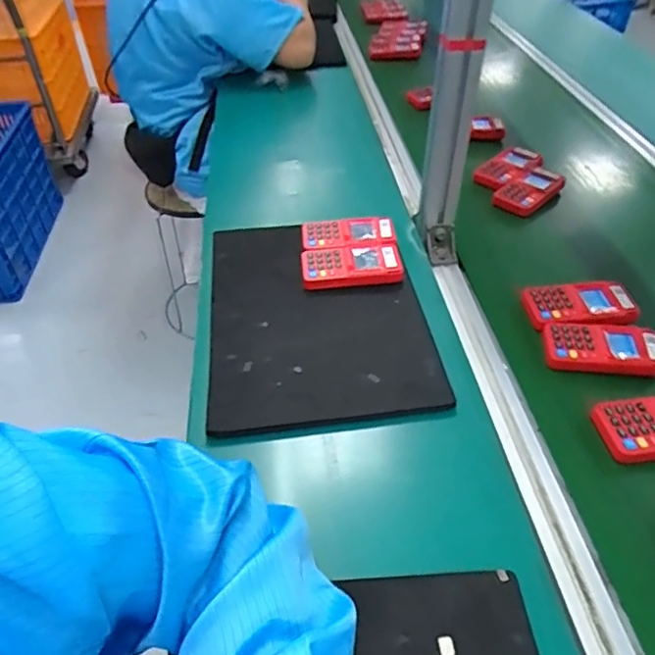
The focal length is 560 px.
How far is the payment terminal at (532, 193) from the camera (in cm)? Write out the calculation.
Edges: (502, 210), (555, 173)
Real span ≈ 9.7 cm
Apparent span = sqrt((555 - 502)^2 + (210 - 173)^2) = 65 px
Depth = focal length * real span / apparent span = 560 * 9.7 / 65 = 83.6 cm
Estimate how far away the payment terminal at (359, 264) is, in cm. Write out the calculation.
Edges: (301, 271), (402, 262)
Real span ≈ 12.7 cm
Apparent span = sqrt((402 - 301)^2 + (271 - 262)^2) = 101 px
Depth = focal length * real span / apparent span = 560 * 12.7 / 101 = 70.4 cm
